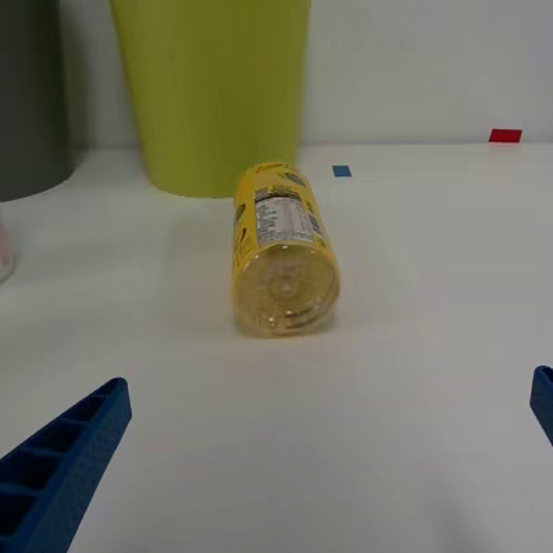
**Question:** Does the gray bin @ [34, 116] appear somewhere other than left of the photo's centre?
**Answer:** no

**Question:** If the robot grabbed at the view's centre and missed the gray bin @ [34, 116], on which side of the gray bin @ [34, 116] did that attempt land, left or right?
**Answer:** right

